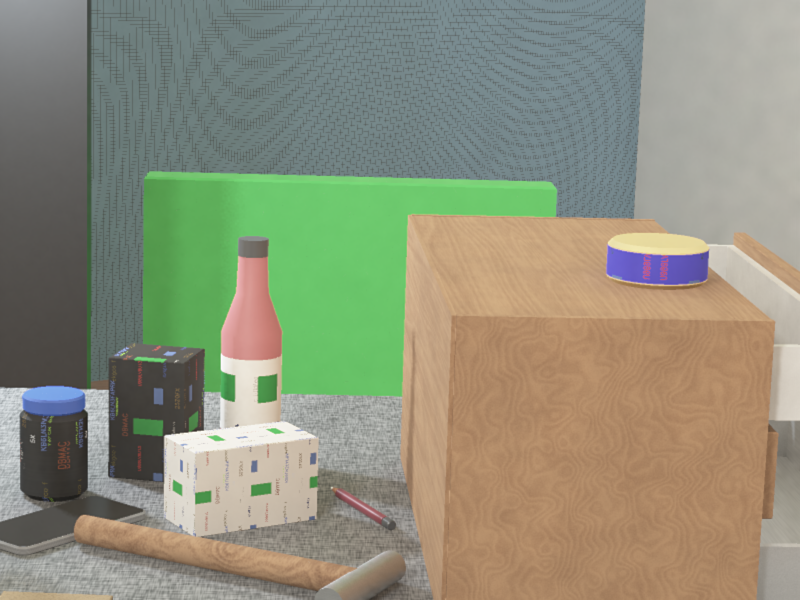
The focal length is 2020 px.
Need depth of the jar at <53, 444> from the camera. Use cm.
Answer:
Looks like 187 centimetres.
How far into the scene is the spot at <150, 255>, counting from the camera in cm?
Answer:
Depth: 374 centimetres.
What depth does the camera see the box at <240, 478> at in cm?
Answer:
About 180 centimetres.
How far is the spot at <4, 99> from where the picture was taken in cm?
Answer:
The spot at <4, 99> sits about 302 centimetres away.
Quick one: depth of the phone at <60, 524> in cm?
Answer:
The camera is 179 centimetres from the phone at <60, 524>.
